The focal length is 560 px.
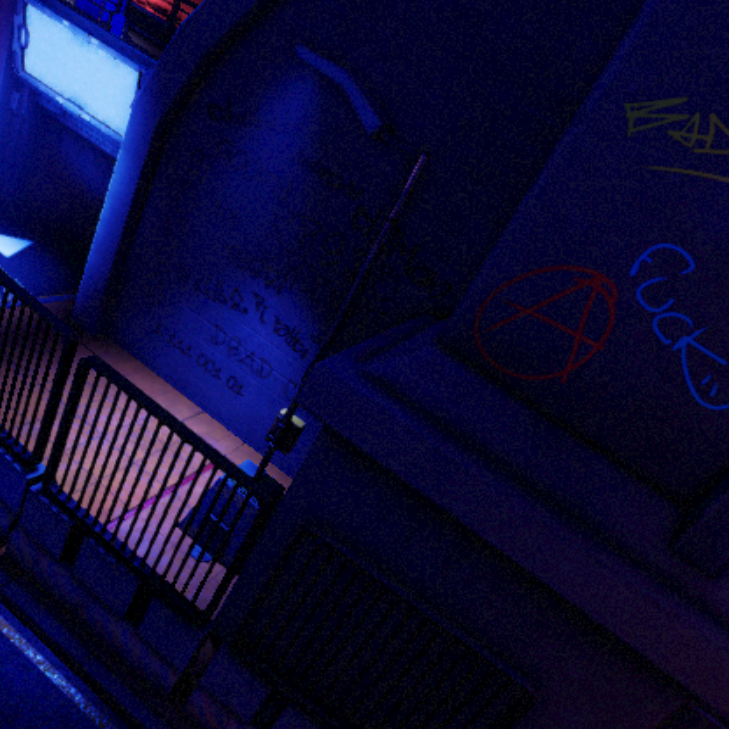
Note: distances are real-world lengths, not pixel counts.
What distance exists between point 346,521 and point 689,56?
4.76 metres

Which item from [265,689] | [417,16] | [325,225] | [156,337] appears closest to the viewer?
[265,689]

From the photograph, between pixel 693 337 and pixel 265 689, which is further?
pixel 265 689

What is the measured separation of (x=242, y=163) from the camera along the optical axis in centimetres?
896

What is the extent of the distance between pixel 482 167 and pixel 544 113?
37.8 inches

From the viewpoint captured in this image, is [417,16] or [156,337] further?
[156,337]

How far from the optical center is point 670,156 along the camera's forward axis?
426cm

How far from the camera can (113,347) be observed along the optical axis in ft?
35.0

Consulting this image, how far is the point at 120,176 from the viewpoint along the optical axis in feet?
31.3

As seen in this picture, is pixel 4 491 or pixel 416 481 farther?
pixel 4 491

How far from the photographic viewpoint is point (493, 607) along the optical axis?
5138 mm

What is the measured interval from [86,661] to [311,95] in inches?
306

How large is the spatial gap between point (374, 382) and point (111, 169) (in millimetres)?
11066

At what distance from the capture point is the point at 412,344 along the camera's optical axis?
5.55m

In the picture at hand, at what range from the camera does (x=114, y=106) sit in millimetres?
11440

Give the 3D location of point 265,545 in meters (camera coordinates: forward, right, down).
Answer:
(6.03, -1.08, 1.97)

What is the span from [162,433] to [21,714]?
4.57m

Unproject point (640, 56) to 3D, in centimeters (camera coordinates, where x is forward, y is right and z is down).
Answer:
(420, 203, -226)

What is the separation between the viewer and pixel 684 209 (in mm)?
4298

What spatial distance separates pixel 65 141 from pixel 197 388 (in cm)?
772

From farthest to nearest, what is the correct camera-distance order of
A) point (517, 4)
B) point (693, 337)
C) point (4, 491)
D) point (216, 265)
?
point (216, 265) > point (517, 4) > point (4, 491) > point (693, 337)

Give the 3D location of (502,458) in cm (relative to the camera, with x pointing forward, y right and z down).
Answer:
(486, 119, 82)

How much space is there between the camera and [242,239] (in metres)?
9.26
